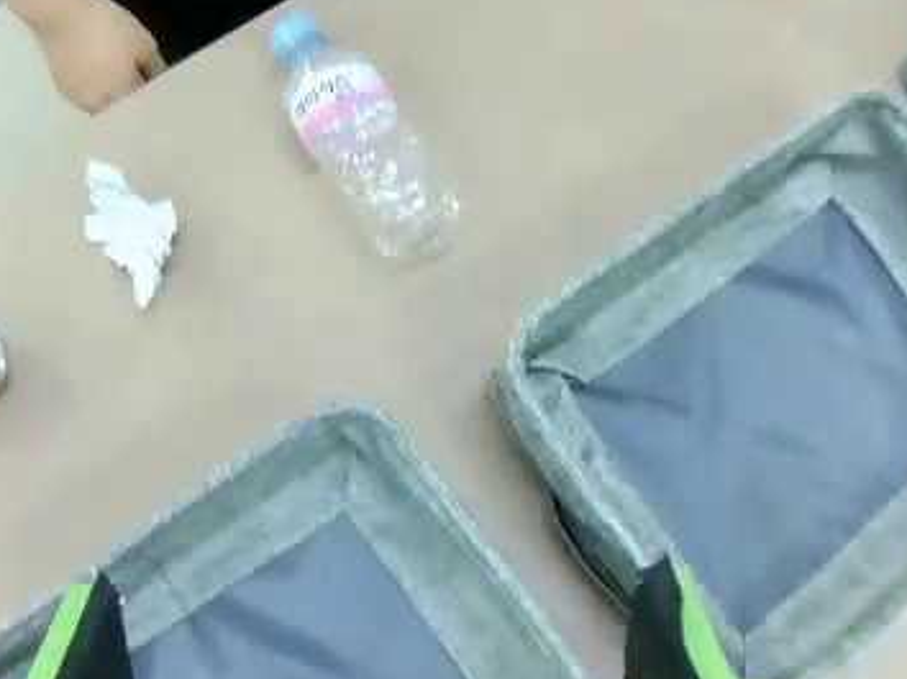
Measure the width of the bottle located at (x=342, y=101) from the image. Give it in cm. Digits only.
5.4

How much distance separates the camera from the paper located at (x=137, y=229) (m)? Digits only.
0.516

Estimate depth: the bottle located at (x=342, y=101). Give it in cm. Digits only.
49.7

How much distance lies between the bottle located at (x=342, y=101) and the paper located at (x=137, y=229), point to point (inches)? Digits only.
5.3

